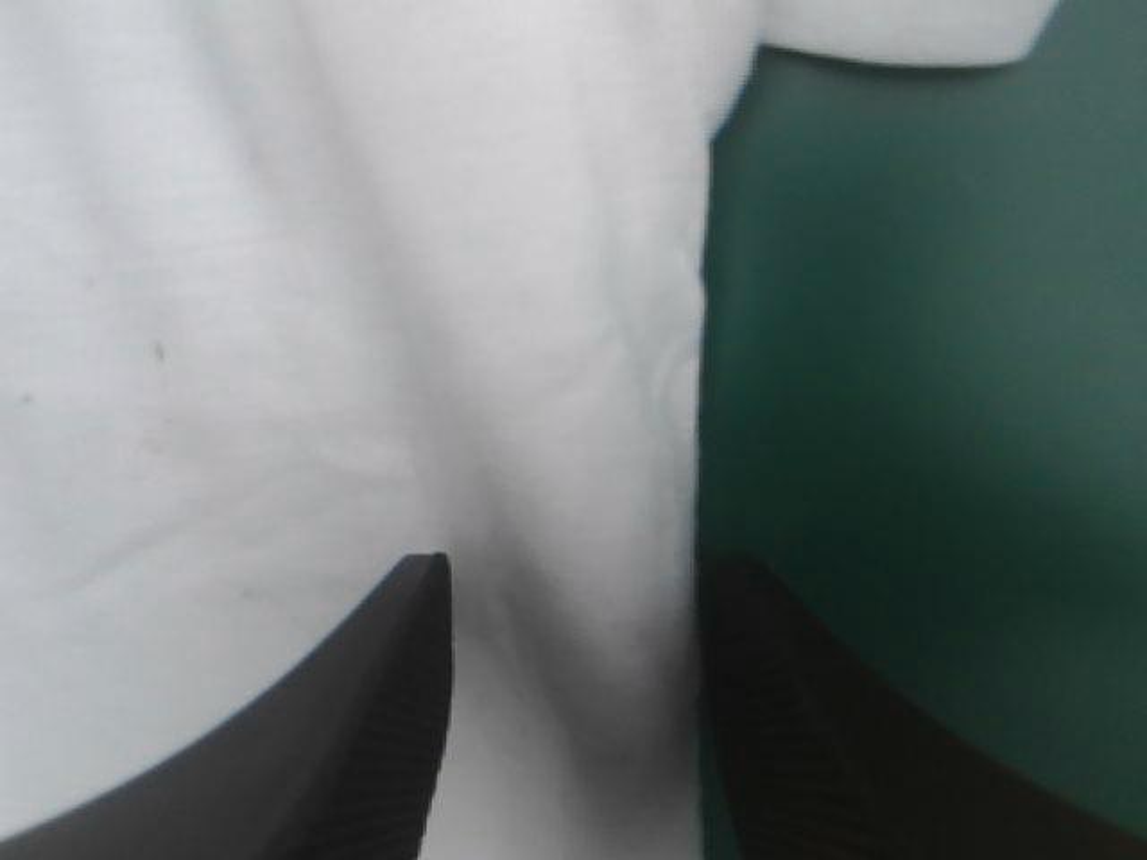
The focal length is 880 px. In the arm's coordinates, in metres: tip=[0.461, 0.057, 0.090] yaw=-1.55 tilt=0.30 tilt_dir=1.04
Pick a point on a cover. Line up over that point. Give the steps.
Cover: at (520, 359)
Where the gripper would land: (581, 621)
Offset right in the image ≈ -0.009 m
Offset up in the image ≈ 0.036 m
Image right, in the arm's axes = (cos(yaw), sin(yaw)) = (cos(-1.55), sin(-1.55)) = (0.021, -1.000)
Image up, in the arm's axes = (-sin(yaw), cos(yaw)) = (1.000, 0.021)
Move = offset right × image right + offset up × image up = -0.009 × (0.021, -1.000) + 0.036 × (1.000, 0.021) = (0.036, 0.010) m
New position = tip + move = (0.461, 0.057) + (0.036, 0.010) = (0.497, 0.067) m
Length of the move = √(0.036² + 0.010²) = 0.037 m
Lined up already (within 0.02 m)? 0.037 ≥ 0.02, so no
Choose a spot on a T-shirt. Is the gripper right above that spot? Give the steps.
T-shirt: at (361, 323)
Where the gripper would land: (581, 621)
Offset right in the image ≈ -0.035 m
Offset up in the image ≈ 0.039 m
Image right, in the arm's axes = (cos(yaw), sin(yaw)) = (cos(-1.55), sin(-1.55)) = (0.021, -1.000)
Image up, in the arm's axes = (-sin(yaw), cos(yaw)) = (1.000, 0.021)
Move = offset right × image right + offset up × image up = -0.035 × (0.021, -1.000) + 0.039 × (1.000, 0.021) = (0.038, 0.036) m
New position = tip + move = (0.461, 0.057) + (0.038, 0.036) = (0.499, 0.093) m
Length of the move = √(0.038² + 0.036²) = 0.052 m
Lined up (within 0.02 m)? 0.052 ≥ 0.02, so no
